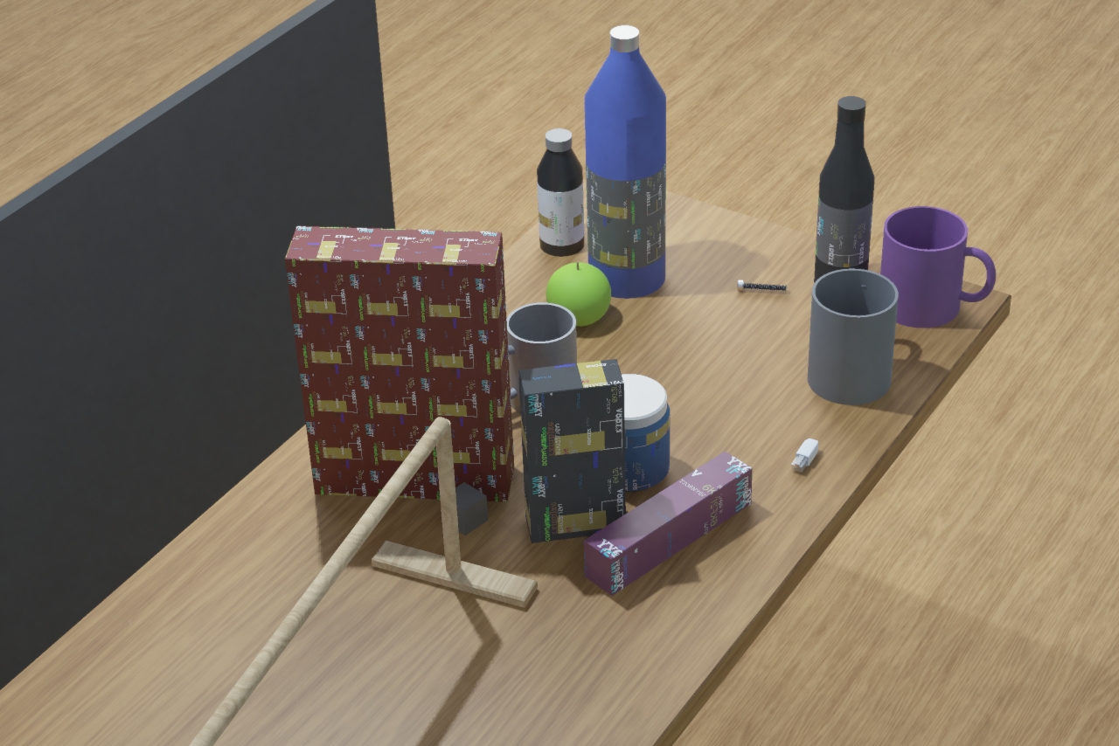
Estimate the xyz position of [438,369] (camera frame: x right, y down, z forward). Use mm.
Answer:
(-115, -4, 2000)

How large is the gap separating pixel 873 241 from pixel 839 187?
163.5 cm

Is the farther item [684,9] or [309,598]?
[684,9]

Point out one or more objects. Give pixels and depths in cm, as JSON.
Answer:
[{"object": "bottle", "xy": [626, 170], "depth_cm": 227.1}]

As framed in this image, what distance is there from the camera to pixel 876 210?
397.4 cm

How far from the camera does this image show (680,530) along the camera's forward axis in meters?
2.012

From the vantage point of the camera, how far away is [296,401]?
9.154ft

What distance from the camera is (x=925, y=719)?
9.598ft

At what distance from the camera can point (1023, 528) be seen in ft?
10.626

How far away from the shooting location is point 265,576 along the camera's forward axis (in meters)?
2.015

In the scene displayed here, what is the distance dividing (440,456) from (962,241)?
0.683 m

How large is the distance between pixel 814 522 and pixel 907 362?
28.8cm

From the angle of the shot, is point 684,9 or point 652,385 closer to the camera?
point 652,385

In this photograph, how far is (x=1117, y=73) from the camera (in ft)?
14.338

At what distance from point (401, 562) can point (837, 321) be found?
511 millimetres

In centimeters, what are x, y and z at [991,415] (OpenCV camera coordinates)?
(71.1, 7.0, 346.7)

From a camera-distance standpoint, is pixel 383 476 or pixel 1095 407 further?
pixel 1095 407

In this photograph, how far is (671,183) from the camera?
13.367ft
